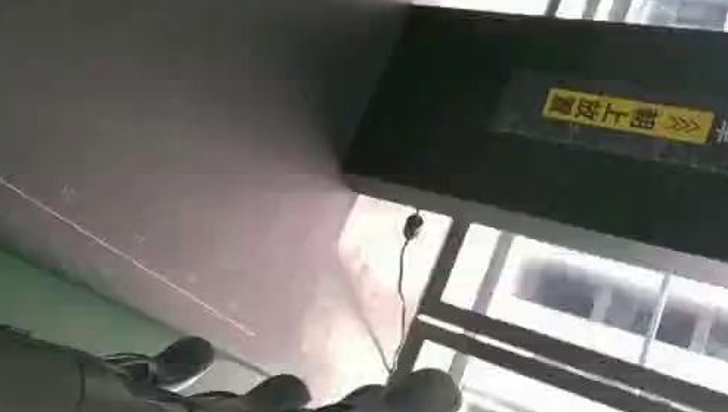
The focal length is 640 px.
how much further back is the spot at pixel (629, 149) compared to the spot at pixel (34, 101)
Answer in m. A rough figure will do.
0.18
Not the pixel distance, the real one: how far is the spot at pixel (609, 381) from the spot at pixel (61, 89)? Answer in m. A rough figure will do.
2.62
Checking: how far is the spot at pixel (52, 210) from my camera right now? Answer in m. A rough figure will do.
0.24
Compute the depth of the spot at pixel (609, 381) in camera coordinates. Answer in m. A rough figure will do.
2.53
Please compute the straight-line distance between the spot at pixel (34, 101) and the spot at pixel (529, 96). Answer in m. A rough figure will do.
0.31
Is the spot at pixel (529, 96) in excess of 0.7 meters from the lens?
no
